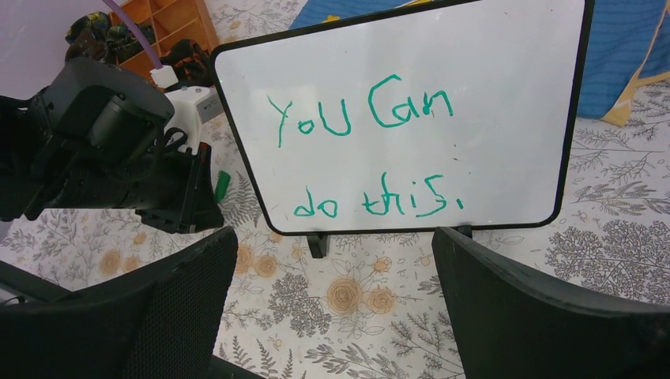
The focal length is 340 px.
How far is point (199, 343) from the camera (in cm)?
10.9
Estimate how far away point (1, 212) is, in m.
0.23
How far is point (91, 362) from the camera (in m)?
0.06
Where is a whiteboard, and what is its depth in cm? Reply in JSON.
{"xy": [400, 108], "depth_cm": 29.0}
